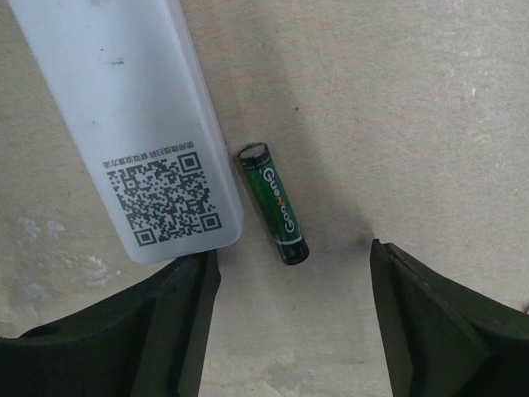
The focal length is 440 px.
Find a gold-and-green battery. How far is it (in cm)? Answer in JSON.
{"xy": [255, 156], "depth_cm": 13.2}
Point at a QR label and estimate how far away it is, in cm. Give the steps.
Position in the image: (160, 187)
Edges: (123, 209), (209, 188)
Span in the image = √((209 - 123)² + (209 - 188)²) = 89 px
Real span ≈ 2.5 cm
Depth = focal length · real span / span in the image = 440 · 2.5 / 89 = 12.4 cm
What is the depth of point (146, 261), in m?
0.126
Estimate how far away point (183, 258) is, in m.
0.121
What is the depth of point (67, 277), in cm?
15.1
